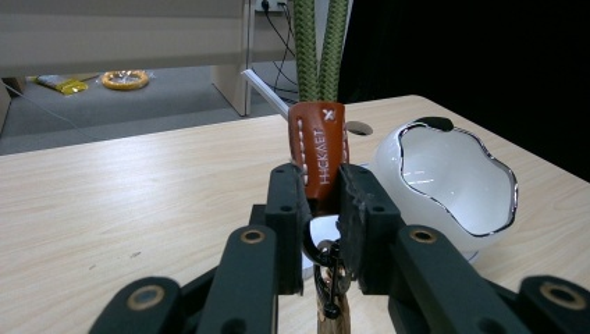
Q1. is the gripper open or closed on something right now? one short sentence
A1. It's closed on the brown leather piece.

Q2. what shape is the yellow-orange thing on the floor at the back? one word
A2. Ring

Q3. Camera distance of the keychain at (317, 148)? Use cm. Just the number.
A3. 10.8

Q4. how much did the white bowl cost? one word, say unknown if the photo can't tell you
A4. Unknown

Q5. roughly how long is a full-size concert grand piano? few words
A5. About 2.7 metres

